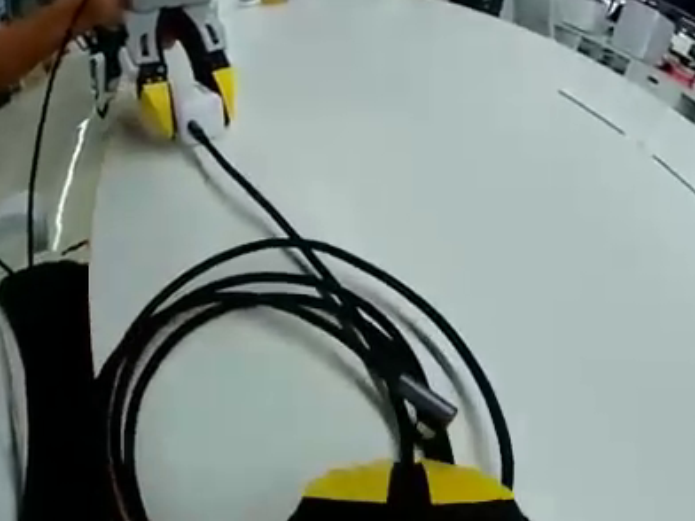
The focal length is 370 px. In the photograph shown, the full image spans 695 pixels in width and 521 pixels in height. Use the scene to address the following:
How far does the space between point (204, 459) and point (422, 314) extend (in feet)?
0.372

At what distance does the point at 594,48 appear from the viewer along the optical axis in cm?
248.9

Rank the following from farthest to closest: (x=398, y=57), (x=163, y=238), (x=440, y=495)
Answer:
(x=398, y=57), (x=163, y=238), (x=440, y=495)

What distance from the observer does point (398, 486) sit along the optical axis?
8.9cm

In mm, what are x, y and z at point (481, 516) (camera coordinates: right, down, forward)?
(29, 59, 67)

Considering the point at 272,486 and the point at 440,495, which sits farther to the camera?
the point at 272,486

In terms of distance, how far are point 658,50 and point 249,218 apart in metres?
2.838

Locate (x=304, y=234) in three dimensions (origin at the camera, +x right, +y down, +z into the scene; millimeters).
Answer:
(-24, -14, 203)

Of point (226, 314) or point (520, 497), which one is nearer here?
point (520, 497)

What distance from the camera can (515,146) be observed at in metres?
0.298

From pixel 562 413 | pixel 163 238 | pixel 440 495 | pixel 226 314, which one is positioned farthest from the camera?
pixel 163 238

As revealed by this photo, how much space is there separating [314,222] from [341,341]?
0.082 meters

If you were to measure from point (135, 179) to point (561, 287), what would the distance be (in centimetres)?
29.2

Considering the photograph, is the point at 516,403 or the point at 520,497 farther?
the point at 516,403

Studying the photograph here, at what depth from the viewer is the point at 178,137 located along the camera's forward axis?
0.865 ft

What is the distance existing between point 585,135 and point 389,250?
322 mm

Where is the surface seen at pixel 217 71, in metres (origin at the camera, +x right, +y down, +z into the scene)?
(-0.114, -0.160, 0.275)

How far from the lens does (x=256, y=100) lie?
1.096ft

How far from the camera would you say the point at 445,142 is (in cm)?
28.7

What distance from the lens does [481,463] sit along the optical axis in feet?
0.394

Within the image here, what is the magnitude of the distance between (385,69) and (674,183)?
0.378 m

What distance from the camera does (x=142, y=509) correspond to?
101 millimetres

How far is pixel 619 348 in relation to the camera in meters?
0.155
